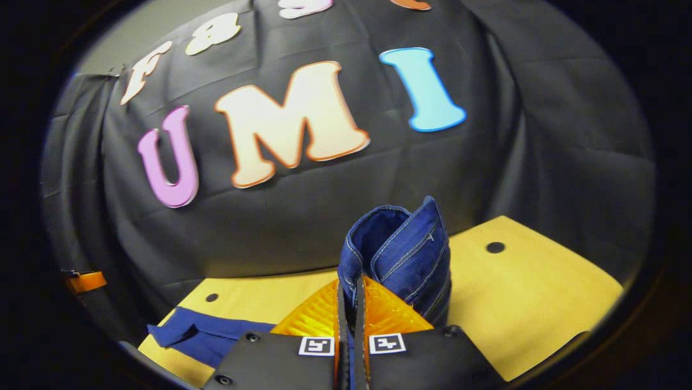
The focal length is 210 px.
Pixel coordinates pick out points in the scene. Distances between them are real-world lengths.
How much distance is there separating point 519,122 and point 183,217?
3.930ft

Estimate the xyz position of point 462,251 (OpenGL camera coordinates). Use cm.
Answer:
(31.1, -17.6, -46.9)

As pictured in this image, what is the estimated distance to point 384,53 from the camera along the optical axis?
438 millimetres

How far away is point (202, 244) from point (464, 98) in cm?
94.3

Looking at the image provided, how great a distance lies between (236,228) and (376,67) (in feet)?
2.058

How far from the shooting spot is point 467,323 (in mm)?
243

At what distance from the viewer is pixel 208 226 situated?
1.655 ft

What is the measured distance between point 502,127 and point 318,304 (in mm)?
728

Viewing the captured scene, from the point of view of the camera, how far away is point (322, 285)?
48.6 cm

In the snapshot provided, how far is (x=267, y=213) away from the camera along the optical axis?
0.500 metres

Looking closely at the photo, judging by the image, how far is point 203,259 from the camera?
1.764 feet

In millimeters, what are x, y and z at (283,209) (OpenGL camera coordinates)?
(-157, -42, -498)

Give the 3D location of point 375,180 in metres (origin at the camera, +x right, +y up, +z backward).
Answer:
(0.072, 0.039, -0.490)

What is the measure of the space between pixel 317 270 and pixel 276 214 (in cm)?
22.3

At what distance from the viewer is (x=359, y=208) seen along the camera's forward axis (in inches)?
19.89

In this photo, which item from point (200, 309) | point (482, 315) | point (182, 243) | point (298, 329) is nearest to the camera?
point (298, 329)

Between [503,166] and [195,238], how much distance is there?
3.374 feet

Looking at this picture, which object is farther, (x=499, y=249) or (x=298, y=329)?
(x=499, y=249)

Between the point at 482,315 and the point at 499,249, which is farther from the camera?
the point at 499,249

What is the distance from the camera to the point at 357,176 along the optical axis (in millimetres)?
486

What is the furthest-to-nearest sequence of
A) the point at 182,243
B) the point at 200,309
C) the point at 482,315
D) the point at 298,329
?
the point at 182,243 → the point at 200,309 → the point at 482,315 → the point at 298,329

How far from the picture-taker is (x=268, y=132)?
458mm
